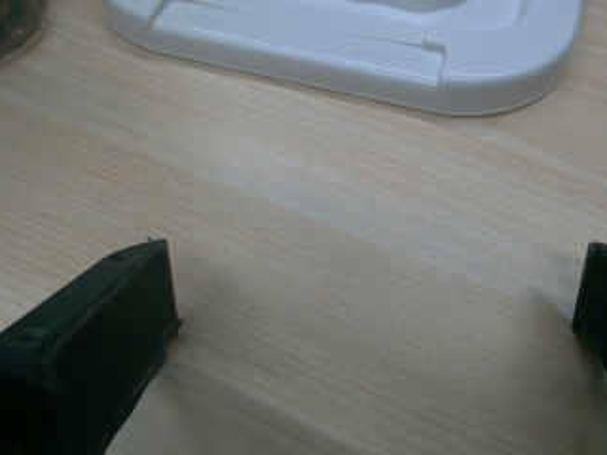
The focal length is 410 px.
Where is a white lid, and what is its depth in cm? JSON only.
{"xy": [456, 57], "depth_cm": 12.0}
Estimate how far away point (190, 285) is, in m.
0.102
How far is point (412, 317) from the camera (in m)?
0.098
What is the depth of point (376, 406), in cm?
8.9
